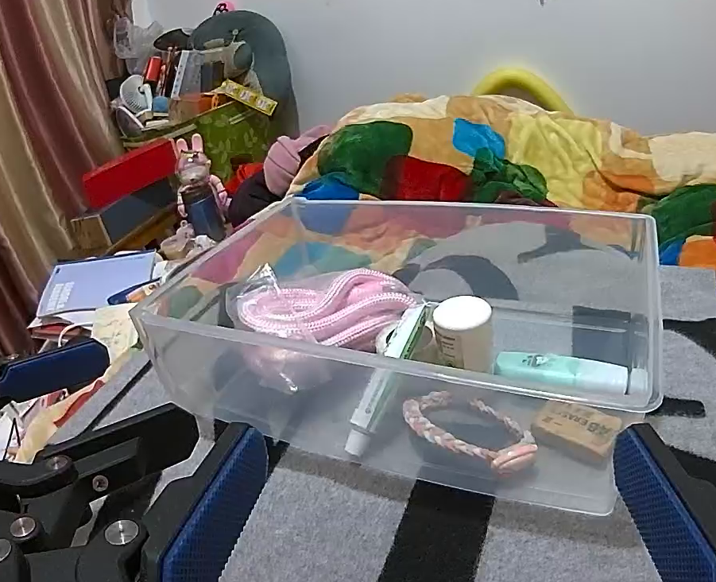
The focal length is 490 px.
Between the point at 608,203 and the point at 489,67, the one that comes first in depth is the point at 608,203.
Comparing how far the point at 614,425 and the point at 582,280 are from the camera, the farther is the point at 582,280.
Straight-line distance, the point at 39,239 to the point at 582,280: 185.4 cm.
